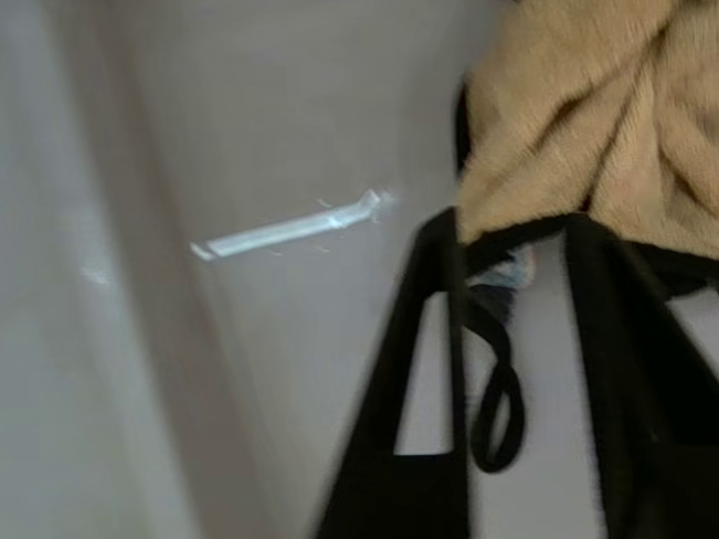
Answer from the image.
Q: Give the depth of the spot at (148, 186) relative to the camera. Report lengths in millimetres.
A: 282
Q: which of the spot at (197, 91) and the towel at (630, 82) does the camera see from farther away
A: spot at (197, 91)
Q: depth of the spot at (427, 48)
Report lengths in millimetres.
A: 277
